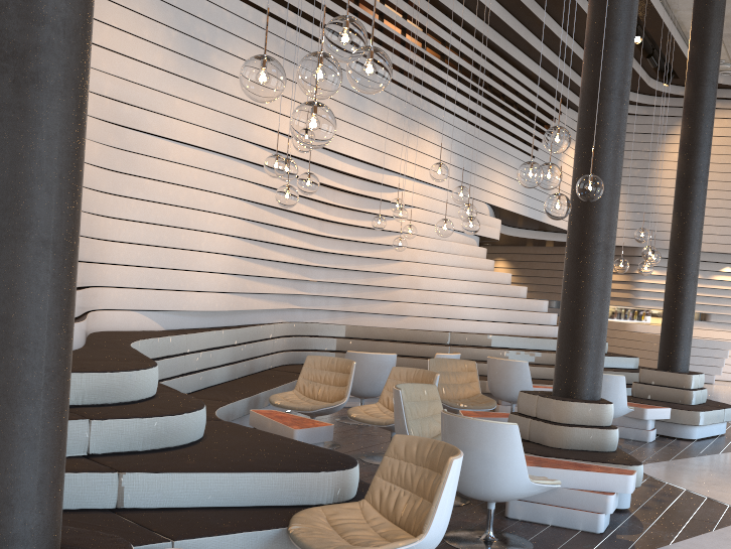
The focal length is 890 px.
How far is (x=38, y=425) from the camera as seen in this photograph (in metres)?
2.04

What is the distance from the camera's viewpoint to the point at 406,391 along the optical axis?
20.7 feet

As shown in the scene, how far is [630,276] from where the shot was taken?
743 inches

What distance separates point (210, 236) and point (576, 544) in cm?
446

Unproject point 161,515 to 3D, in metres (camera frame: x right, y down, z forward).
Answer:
(-0.89, 1.05, 3.84)

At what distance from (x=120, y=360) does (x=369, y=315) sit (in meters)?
6.77

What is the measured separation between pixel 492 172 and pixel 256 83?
11.2 m

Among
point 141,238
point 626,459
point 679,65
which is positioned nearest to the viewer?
point 626,459

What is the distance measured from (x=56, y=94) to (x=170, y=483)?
2298mm

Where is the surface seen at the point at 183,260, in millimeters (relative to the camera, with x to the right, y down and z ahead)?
(-1577, -116, 7838)

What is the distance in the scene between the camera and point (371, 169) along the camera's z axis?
10764 mm

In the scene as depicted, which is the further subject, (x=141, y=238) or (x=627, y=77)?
(x=141, y=238)

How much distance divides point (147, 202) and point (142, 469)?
387 centimetres

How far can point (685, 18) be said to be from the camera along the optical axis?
14.4 meters

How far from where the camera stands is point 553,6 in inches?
525

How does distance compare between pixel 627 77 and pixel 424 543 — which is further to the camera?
pixel 627 77

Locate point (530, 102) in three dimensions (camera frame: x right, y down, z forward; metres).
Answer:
(2.89, -3.01, 15.69)

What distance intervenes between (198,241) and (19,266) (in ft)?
19.9

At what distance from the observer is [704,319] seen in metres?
19.3

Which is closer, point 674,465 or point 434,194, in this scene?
point 674,465

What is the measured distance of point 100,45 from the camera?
693cm

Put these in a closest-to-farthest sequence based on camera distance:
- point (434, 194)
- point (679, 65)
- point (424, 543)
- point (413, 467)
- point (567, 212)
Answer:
1. point (424, 543)
2. point (413, 467)
3. point (567, 212)
4. point (434, 194)
5. point (679, 65)

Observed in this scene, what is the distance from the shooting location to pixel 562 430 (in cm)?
642
